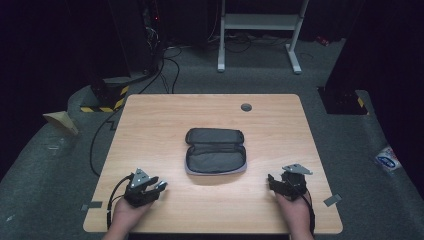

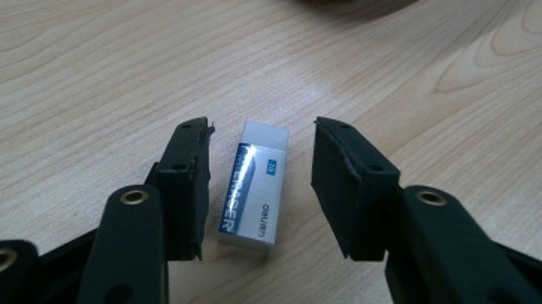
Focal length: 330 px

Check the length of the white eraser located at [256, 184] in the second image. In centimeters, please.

4.3 centimetres.

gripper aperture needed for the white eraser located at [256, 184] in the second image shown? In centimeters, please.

1.8 centimetres.

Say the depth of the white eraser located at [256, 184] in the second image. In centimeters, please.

10.8 centimetres.

